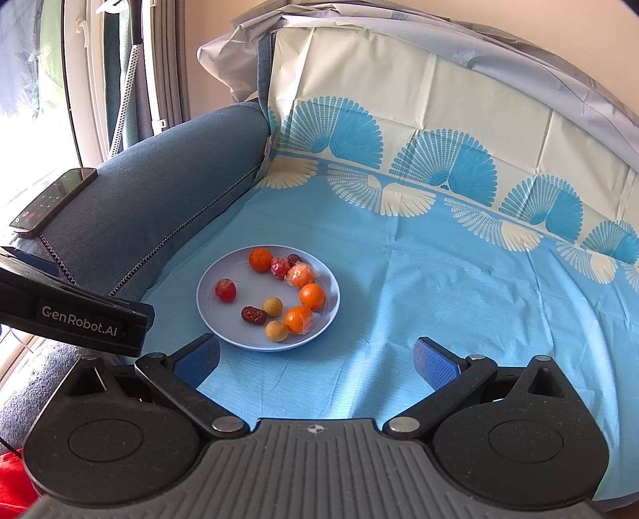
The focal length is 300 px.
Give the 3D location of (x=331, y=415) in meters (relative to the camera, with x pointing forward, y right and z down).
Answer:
(0.302, 0.015, 0.163)

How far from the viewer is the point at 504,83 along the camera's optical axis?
0.499m

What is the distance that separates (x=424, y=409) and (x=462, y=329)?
1.287 feet

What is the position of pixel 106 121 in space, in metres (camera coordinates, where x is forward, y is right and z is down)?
(0.746, -0.724, -0.502)

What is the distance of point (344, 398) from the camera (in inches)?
12.49

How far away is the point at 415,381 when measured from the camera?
336 mm

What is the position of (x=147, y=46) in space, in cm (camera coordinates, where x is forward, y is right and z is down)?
(57.0, -48.4, -62.8)

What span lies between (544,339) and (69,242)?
71.5 centimetres

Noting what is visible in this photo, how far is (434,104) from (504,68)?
20.7cm

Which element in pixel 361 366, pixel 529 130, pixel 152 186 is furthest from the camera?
pixel 529 130

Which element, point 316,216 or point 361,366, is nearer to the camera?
point 361,366

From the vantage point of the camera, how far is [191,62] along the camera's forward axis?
33.29 inches

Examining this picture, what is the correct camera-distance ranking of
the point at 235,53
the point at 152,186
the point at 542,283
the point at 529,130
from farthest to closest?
the point at 235,53, the point at 529,130, the point at 542,283, the point at 152,186

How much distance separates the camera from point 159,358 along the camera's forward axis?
0.087 meters

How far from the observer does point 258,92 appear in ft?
2.230

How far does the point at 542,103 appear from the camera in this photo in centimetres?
48.4

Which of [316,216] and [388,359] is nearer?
[388,359]

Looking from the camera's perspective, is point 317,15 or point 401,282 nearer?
point 401,282

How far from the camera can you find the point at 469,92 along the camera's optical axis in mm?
543

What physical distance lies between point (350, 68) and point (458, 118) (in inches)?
11.06

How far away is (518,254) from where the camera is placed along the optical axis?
0.547 m

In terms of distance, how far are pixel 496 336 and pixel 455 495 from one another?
1.448ft

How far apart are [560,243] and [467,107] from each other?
0.425 meters
